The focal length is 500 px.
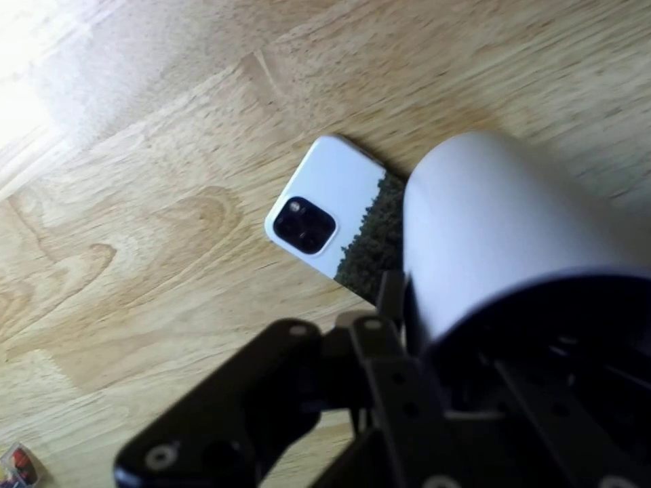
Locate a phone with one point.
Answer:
[334,203]

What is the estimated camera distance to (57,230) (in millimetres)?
325

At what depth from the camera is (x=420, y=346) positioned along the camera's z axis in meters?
0.13

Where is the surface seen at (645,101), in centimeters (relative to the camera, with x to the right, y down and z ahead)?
(15.3, -6.8, 23.9)

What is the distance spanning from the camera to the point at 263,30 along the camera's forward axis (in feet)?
0.83

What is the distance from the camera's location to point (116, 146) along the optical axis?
0.29 metres

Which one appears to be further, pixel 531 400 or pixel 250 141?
pixel 250 141

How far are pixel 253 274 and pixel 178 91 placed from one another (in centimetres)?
11.7

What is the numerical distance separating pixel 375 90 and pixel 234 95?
76 mm

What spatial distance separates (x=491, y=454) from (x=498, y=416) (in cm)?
1.2

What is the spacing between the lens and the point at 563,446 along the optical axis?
7.9 centimetres

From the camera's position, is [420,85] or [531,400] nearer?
[531,400]

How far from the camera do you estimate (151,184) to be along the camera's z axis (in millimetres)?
299

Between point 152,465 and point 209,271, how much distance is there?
243 mm

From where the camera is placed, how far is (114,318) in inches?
13.75

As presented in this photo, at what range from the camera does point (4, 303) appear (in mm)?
359

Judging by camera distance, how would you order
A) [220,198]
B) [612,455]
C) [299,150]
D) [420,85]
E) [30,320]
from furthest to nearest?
[30,320] > [220,198] > [299,150] > [420,85] > [612,455]

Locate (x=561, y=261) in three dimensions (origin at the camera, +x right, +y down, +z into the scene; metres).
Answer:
(0.055, 0.004, 0.117)
